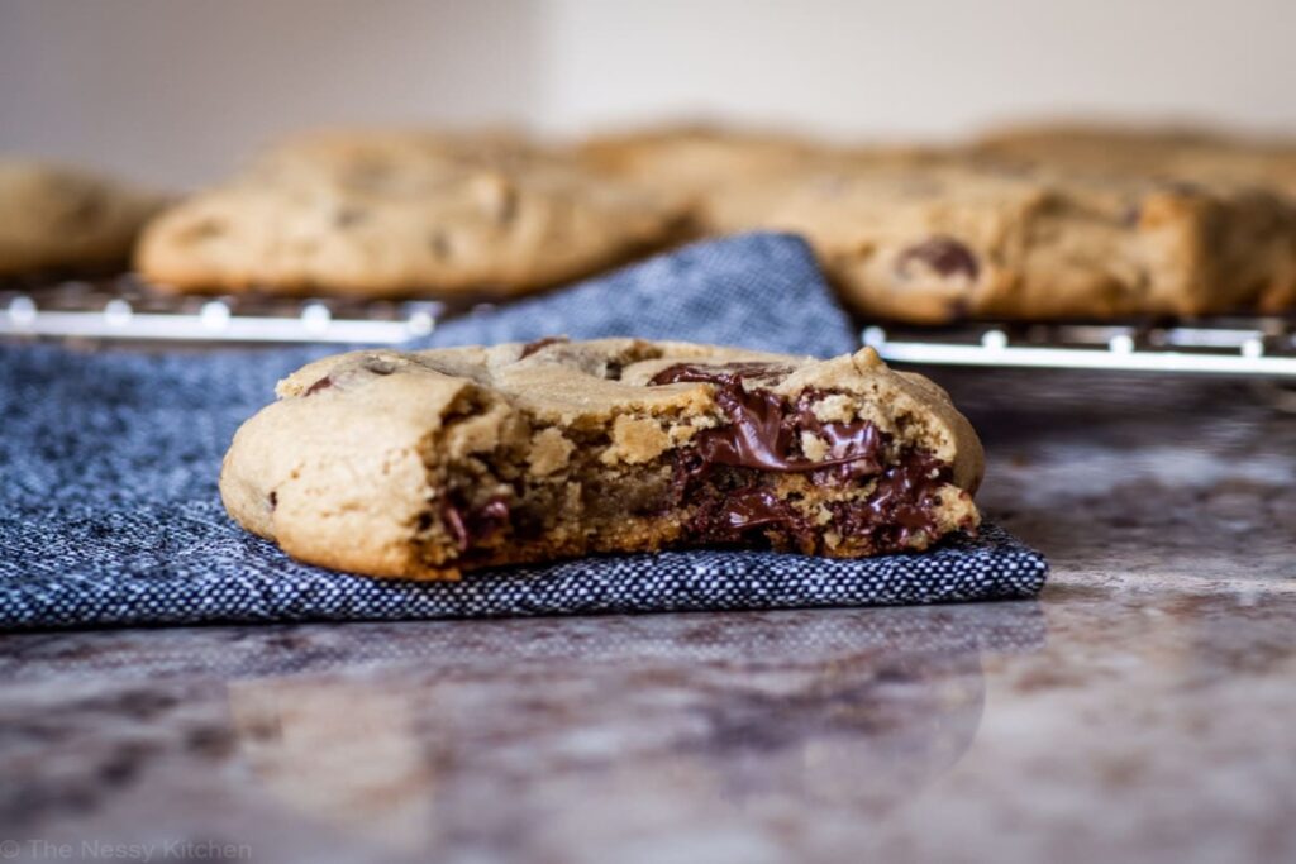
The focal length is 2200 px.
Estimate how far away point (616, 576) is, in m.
0.232
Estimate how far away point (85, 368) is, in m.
0.328
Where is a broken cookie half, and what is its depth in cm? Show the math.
Location: (599, 457)
Edges: (225, 463), (977, 452)
Apparent size = √((977 − 225)² + (463 − 452)²) = 752 px
Actual size ≈ 8.2 cm
Depth = focal length × actual size ÷ apparent size = 2200 × 8.2 ÷ 752 = 24.0 cm
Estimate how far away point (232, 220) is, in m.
0.360
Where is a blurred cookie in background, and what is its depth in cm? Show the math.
Location: (405, 219)
Edges: (148, 230), (681, 208)
Apparent size = √((681 − 148)² + (230 − 208)²) = 533 px
Actual size ≈ 8.6 cm
Depth = focal length × actual size ÷ apparent size = 2200 × 8.6 ÷ 533 = 35.5 cm
